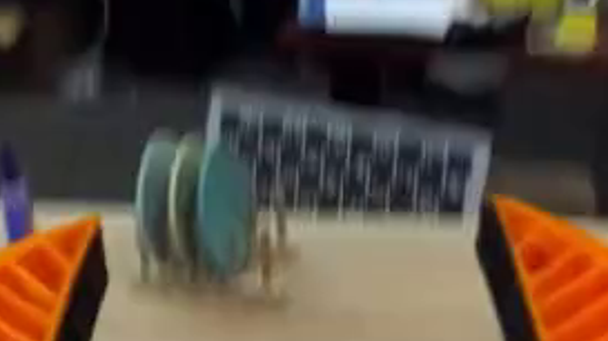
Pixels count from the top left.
Estimate the camera's range to the spot at pixel (81, 150). In m, please. Roughly is fine. Number only. -> 3.0
Is the distance from the camera to the spot at pixel (575, 195) greater than the distance to the spot at pixel (560, 141)? Yes or no? -> No
distance camera the spot at pixel (67, 81)
In m, please. Roughly is fine. Number only. -> 3.4
Range to the spot at pixel (152, 79)? In m, please. Roughly is fine. Number only. -> 3.5
